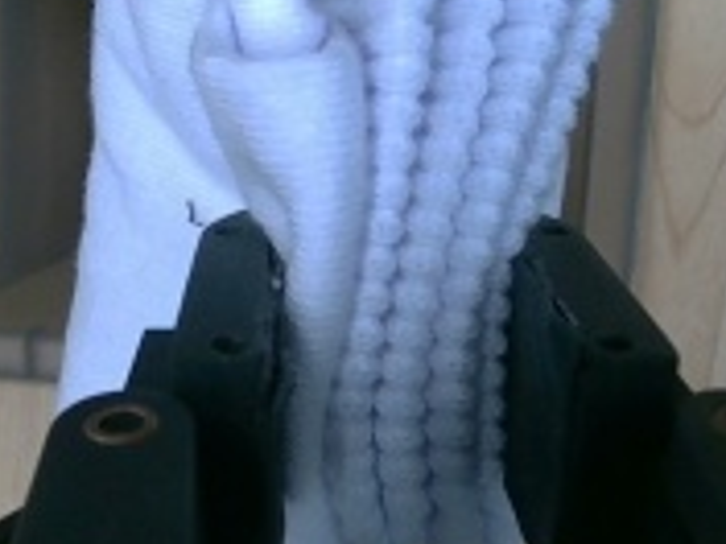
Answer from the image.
From where the camera sits, does pixel column 674, row 241 lie nearer than pixel column 315, row 401? True or false?
False.
From where the camera sits, does pixel column 14, row 434 lie nearer than pixel column 10, row 129? True or false?
False.
At what distance from the camera does pixel column 699, row 232 appear in cm? Just the number.
22.4
Work out how far pixel column 666, row 121 is from the camera's viewpoint. Report lengths in cm. Just the number.
21.9
